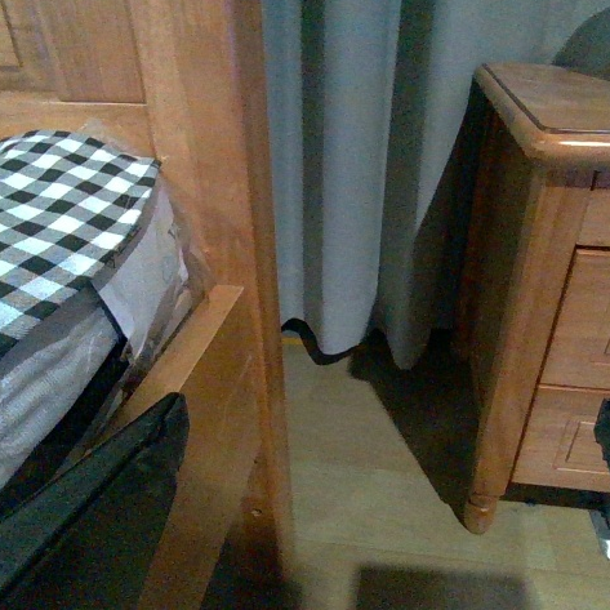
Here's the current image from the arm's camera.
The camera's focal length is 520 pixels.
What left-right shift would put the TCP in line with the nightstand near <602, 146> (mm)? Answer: Right: 175 millimeters
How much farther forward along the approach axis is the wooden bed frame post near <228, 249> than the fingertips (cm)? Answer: 24.8 centimeters
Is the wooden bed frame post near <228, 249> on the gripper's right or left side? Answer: Left
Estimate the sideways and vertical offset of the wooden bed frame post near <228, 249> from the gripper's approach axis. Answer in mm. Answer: Left: 87 millimeters, then down: 72 millimeters
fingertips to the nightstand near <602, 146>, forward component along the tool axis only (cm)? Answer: 29.3 centimeters
